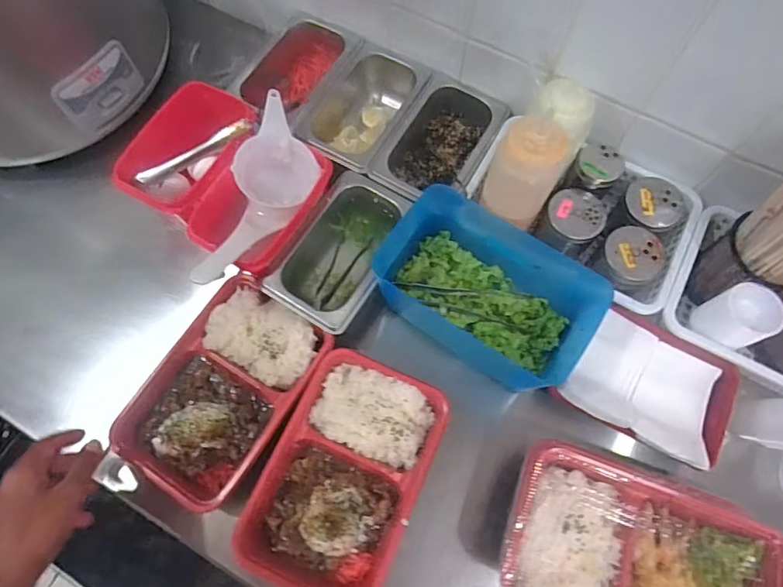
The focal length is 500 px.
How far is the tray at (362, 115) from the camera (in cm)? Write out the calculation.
Edges: (394, 54), (325, 155)
Actual size ≈ 15.4 cm
Apparent size = √((394 - 325)² + (155 - 54)²) = 122 px
Depth = focal length × actual size / apparent size = 500 × 15.4 / 122 = 63.1 cm
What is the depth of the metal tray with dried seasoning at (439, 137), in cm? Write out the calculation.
Edges: (470, 87), (406, 198)
Actual size ≈ 15.8 cm
Apparent size = √((470 - 406)² + (198 - 87)²) = 128 px
Depth = focal length × actual size / apparent size = 500 × 15.8 / 128 = 61.7 cm
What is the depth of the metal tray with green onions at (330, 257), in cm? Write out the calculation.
Edges: (386, 188), (298, 314)
Actual size ≈ 17.7 cm
Apparent size = √((386 - 298)² + (314 - 188)²) = 154 px
Depth = focal length × actual size / apparent size = 500 × 17.7 / 154 = 57.5 cm
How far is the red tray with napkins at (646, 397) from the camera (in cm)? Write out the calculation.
Edges: (581, 354), (726, 432)
Actual size ≈ 16.9 cm
Apparent size = √((726 - 581)² + (432 - 354)²) = 165 px
Depth = focal length × actual size / apparent size = 500 × 16.9 / 165 = 51.2 cm
